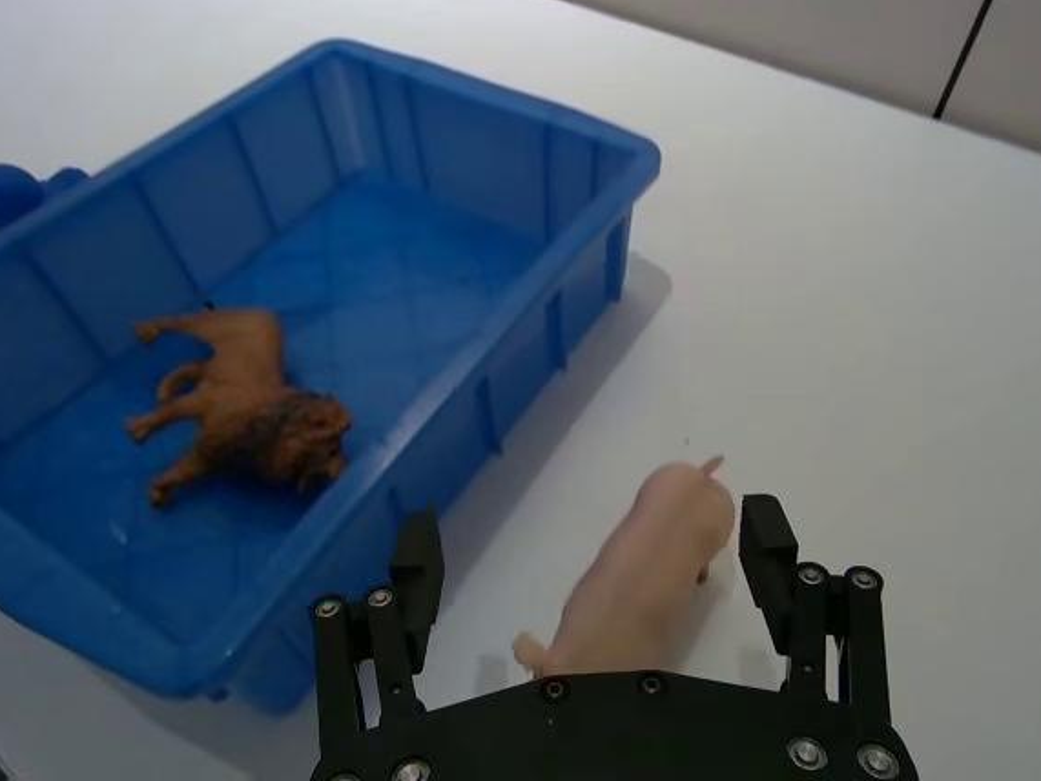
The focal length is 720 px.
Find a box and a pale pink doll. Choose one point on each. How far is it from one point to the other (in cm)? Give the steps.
Box: at (591, 152), depth ≈ 29.4 cm
Pale pink doll: at (640, 564), depth ≈ 19.6 cm
Offset in the image plane ≈ 13.9 cm
Depth offset = 29.4 − 19.6 = 9.8 cm
Distance = √(offset in the image plane² + depth offset²) = √(13.9² + 9.8²) = 17.0 cm
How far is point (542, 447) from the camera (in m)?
0.274
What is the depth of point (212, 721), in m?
0.210
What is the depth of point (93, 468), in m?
0.264
